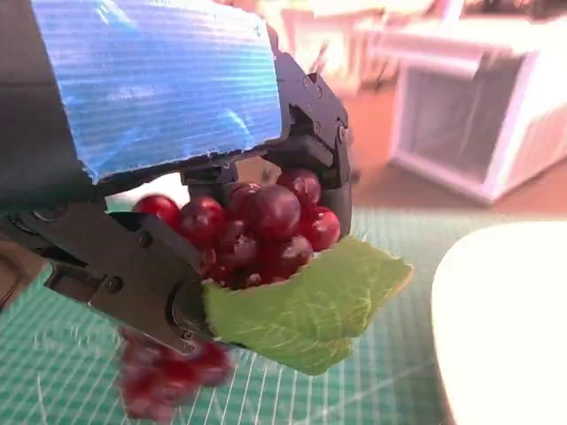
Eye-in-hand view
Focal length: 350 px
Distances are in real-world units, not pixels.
Now find how far the spot at pixel 485,377 is from the spot at pixel 415,230.
=> 15.6 cm.
How far do you reckon the spot at pixel 485,407 is from the spot at pixel 56,321?
=> 29.3 cm.
Can you tell how far the spot at pixel 415,230 is from the camera?
=> 33.8 cm.
For my depth test, please say which of the spot at pixel 543,259 and the spot at pixel 485,377 is the farther object.
=> The spot at pixel 543,259.
Depth of the spot at pixel 445,412 from the viewer?
=> 19.5 cm.
Seen from the camera, which is farther off, the spot at pixel 485,407 or the spot at pixel 542,273?
=> The spot at pixel 542,273.
Find the depth of the spot at pixel 56,321.
=> 26.1 cm.
